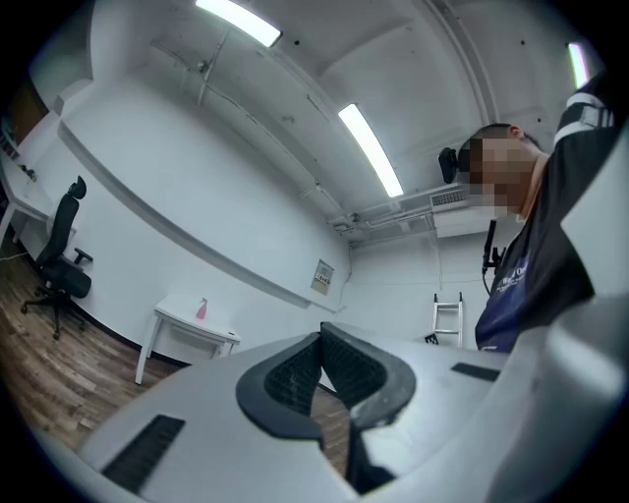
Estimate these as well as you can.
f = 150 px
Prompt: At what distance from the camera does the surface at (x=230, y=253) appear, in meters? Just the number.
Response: 1.615

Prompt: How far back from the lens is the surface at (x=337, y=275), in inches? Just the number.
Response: 119.6

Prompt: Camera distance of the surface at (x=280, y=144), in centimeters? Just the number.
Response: 176.3

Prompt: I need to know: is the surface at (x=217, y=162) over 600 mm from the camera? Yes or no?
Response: Yes

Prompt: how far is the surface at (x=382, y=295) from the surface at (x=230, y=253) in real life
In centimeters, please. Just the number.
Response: 249.7

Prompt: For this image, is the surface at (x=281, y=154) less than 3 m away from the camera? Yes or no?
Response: Yes

